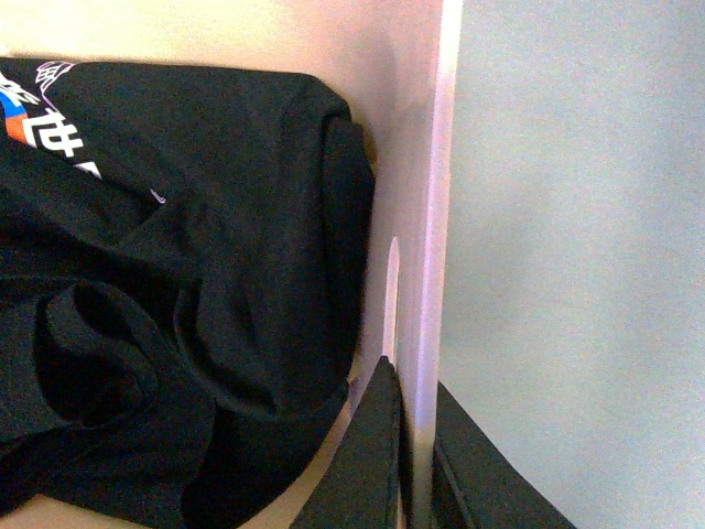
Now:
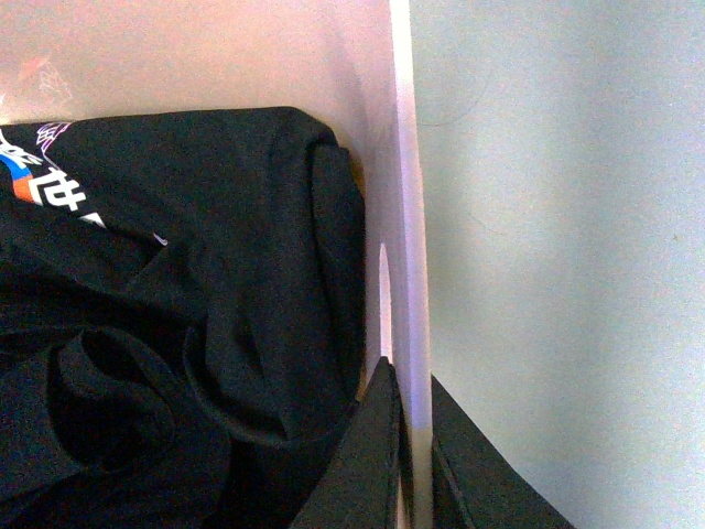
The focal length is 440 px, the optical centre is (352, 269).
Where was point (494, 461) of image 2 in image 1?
on the gripper
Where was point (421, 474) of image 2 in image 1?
on the gripper
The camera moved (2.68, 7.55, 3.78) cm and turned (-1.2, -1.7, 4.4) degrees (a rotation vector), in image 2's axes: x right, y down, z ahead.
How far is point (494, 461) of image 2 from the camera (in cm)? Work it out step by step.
In image 1: it moves with the camera, so can't triangulate
Depth ≈ 6.9 cm
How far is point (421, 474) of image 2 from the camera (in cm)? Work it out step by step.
In image 1: it moves with the camera, so can't triangulate
Depth ≈ 7.5 cm
